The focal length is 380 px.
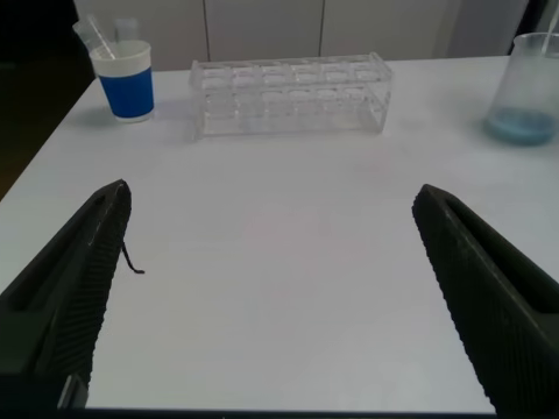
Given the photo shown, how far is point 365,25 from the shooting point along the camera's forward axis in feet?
4.107

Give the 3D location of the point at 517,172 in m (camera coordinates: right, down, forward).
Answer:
(0.253, -0.039, 0.431)

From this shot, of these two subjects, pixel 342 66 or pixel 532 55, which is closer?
pixel 532 55

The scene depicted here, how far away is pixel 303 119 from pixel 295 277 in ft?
0.778

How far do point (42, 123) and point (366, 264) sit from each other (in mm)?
2355

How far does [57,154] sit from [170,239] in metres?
0.225

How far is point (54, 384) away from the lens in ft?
0.184

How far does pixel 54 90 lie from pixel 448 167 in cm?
274.1

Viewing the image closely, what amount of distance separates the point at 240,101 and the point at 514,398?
0.420 metres

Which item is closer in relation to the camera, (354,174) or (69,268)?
(69,268)

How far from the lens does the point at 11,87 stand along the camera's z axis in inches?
96.21

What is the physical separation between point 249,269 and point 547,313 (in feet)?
0.829

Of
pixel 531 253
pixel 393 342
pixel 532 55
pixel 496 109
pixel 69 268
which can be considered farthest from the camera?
pixel 496 109

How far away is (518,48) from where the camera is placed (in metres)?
0.431

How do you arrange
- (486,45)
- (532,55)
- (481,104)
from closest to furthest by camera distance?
(532,55) < (481,104) < (486,45)

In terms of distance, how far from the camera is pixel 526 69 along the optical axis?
0.423 meters

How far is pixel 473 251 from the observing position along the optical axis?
9.3cm

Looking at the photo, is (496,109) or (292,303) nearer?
(292,303)

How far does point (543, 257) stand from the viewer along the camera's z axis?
33.9cm

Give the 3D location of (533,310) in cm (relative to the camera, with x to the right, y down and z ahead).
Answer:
(4.9, 1.9, 7.8)

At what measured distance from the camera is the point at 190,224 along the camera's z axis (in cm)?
35.4

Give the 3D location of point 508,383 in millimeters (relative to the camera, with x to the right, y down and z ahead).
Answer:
(45, 35, 80)

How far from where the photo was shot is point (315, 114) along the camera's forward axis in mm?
476
